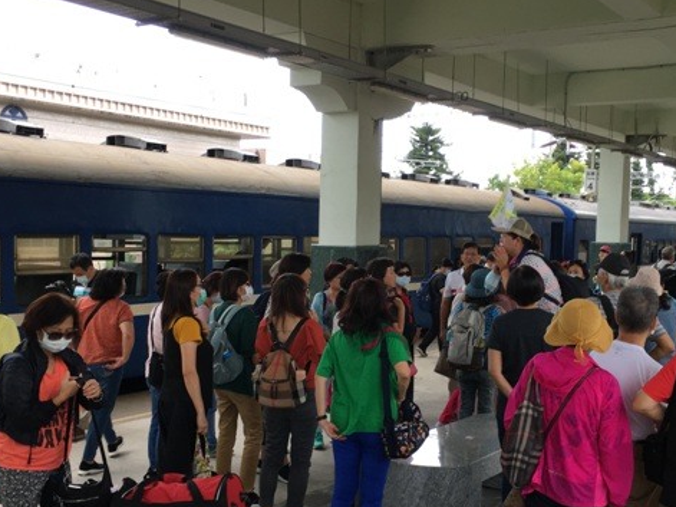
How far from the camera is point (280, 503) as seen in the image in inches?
248

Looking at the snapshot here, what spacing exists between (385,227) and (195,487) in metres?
10.8

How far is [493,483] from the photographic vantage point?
22.4ft

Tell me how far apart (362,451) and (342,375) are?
18.1 inches

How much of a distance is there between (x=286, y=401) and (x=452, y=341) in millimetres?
1738

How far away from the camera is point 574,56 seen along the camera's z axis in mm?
14041

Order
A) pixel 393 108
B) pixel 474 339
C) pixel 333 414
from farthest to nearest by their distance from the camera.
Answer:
pixel 393 108
pixel 474 339
pixel 333 414

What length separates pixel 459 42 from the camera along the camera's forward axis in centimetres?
1047

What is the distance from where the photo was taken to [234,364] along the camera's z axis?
5.95 metres

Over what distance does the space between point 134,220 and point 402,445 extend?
619 cm

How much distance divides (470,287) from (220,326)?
2.03 meters

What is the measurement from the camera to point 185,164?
1104cm

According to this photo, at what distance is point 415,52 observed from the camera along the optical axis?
35.3ft

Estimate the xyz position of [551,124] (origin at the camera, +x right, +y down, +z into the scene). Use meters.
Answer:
(3.55, -2.14, 14.12)

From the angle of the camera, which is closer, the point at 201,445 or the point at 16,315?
the point at 201,445

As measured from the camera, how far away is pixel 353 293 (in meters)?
4.78

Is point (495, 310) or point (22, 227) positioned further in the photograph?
point (22, 227)

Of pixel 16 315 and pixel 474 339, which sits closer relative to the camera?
pixel 474 339

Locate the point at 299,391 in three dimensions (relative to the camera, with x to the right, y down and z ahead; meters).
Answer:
(-0.25, 0.89, 5.44)

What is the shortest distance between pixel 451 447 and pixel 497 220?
2.72 meters

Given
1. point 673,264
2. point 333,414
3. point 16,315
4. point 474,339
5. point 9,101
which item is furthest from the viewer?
point 9,101

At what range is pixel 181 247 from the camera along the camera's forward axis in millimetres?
10708

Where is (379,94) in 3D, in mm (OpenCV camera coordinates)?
(582, -2210, 11911)
